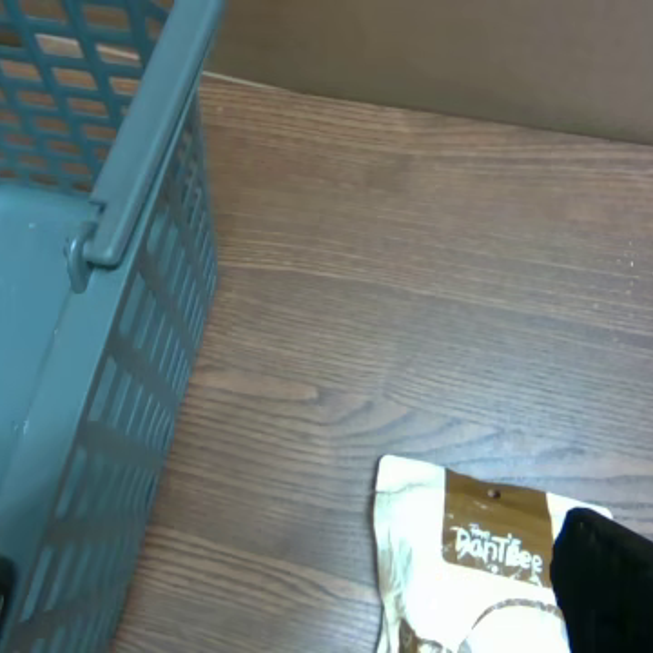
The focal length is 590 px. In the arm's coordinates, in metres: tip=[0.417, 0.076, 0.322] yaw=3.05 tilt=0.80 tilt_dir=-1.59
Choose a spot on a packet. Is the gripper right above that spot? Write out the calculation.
Packet: pixel (465, 528)
Going straight down, the gripper lands at: (296, 537)
Offset right in the image ≈ 0.107 m
Offset up in the image ≈ 0.005 m
Image right, in the arm's axes = (cos(yaw), sin(yaw)) = (cos(3.05), sin(3.05)) = (-0.996, 0.091)
Image up, in the arm's axes = (-sin(yaw), cos(yaw)) = (-0.091, -0.996)
Move = offset right × image right + offset up × image up = 0.107 × (-0.996, 0.091) + 0.005 × (-0.091, -0.996) = (-0.107, 0.005) m
Goal = tip + move = (0.417, 0.076) + (-0.107, 0.005) = (0.310, 0.081) m
Distance to move = √((-0.107)² + 0.005²) = 0.107 m
Lined up (within 0.02 m)? 0.107 ≥ 0.02, so no
